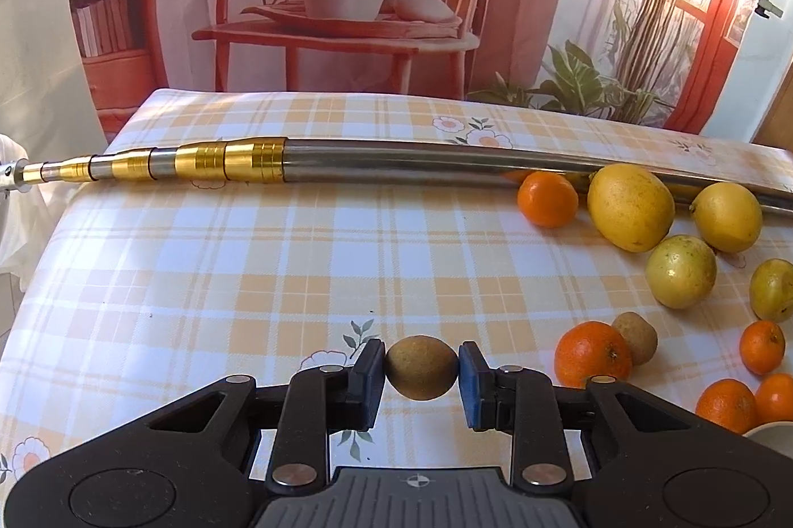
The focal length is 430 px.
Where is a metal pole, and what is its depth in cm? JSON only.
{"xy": [427, 161], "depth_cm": 26.9}
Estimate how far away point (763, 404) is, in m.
0.171
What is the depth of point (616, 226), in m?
0.244
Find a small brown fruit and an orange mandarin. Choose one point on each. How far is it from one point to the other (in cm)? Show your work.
Small brown fruit: at (421, 367), depth ≈ 13.0 cm
Orange mandarin: at (593, 361), depth ≈ 17.3 cm
Offset in the image plane ≈ 7.8 cm
Depth offset = 17.3 - 13.0 = 4.3 cm
Straight-line distance = √(offset in the image plane² + depth offset²) = √(7.8² + 4.3²) = 8.9 cm
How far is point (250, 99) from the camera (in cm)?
35.5
